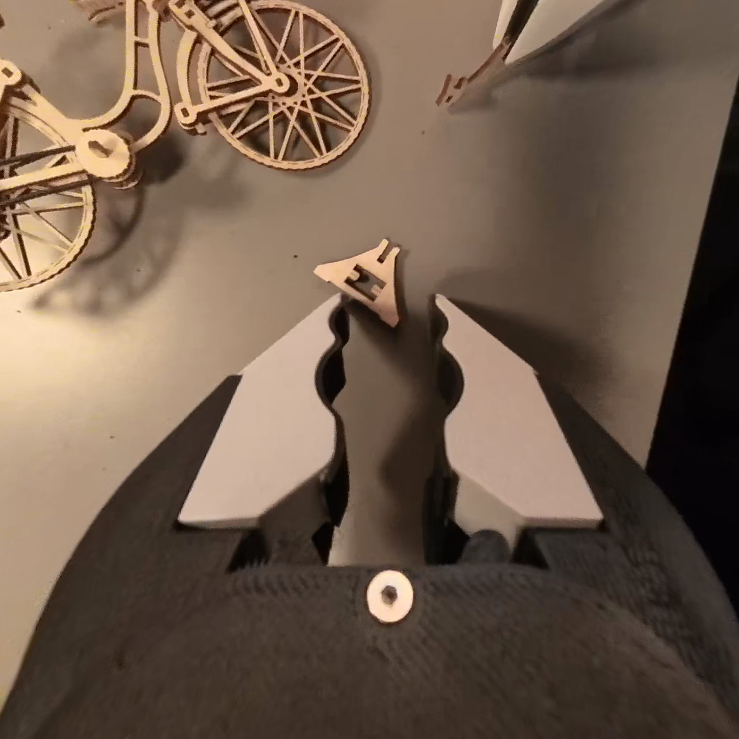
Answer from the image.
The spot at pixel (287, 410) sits 8.6 centimetres from the camera.
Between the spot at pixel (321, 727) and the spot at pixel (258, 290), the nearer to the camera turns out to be the spot at pixel (321, 727).
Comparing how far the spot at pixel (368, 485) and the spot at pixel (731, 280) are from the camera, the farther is the spot at pixel (731, 280).
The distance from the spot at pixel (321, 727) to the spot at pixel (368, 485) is 11.0 centimetres.
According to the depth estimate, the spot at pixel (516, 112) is 14.8 centimetres from the camera.
